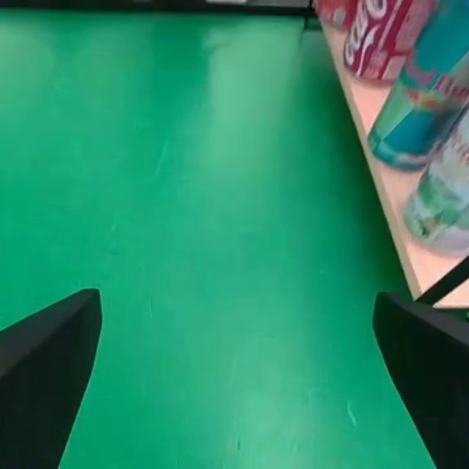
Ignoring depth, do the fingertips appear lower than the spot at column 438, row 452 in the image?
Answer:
No.
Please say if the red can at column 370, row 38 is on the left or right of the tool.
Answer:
For the red can at column 370, row 38, it's right.
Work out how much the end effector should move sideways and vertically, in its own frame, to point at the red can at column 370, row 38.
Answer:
The gripper should go 14.2 cm right and 9.0 cm up.
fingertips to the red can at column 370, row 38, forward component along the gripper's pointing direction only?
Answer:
Around 31.8 cm to go.
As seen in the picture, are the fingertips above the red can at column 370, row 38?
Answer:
No.
